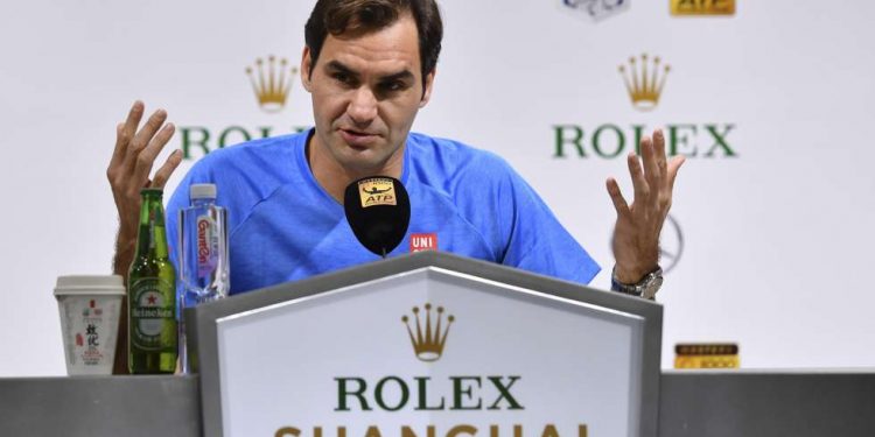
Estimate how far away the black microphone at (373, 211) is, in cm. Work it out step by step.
Opposite edges: (380, 175), (380, 257)
Actual size across the line of sight ≈ 11.0 cm
Apparent size = 257 − 175 = 82 px
Focal length ≈ 7780 px
Depth = focal length × actual size / apparent size = 7780 × 11.0 / 82 = 1043.7 cm
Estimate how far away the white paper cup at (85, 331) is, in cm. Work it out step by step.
Opposite edges: (89, 274), (89, 375)
Actual size across the line of sight ≈ 13.2 cm
Apparent size = 375 − 274 = 101 px
Depth = focal length × actual size / apparent size = 7780 × 13.2 / 101 = 1016.8 cm
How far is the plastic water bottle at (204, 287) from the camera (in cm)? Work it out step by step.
Opposite edges: (189, 188), (189, 372)
Actual size across the line of sight ≈ 24.1 cm
Apparent size = 372 − 188 = 184 px
Depth = focal length × actual size / apparent size = 7780 × 24.1 / 184 = 1019.0 cm
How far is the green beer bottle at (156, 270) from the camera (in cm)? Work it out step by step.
Opposite edges: (150, 188), (154, 373)
Actual size across the line of sight ≈ 24.2 cm
Apparent size = √((154 − 150)² + (373 − 188)²) = 185 px
Depth = focal length × actual size / apparent size = 7780 × 24.2 / 185 = 1017.7 cm
